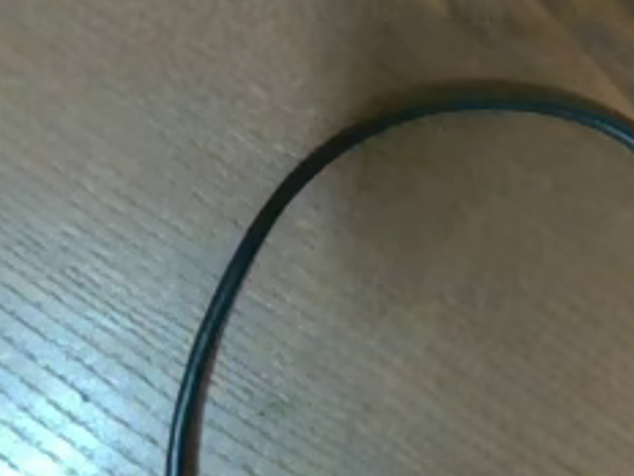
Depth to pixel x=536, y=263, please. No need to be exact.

23 centimeters

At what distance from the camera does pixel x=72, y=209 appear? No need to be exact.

22 centimeters

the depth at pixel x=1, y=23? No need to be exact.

22 centimeters

